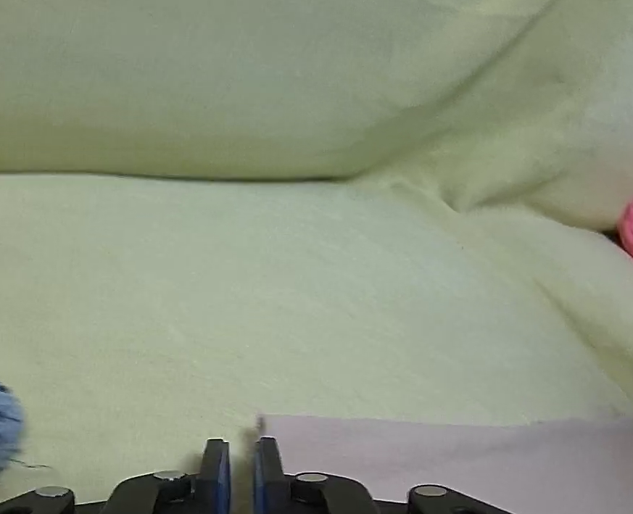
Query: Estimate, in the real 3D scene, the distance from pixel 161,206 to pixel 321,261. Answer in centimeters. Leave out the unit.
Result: 10.4
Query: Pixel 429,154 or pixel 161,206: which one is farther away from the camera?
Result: pixel 429,154
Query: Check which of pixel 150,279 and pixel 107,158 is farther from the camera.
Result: pixel 107,158
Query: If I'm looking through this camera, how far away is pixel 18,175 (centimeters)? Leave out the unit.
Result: 30.2
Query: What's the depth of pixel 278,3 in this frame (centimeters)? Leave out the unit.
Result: 33.4
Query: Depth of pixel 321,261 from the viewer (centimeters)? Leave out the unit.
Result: 33.4
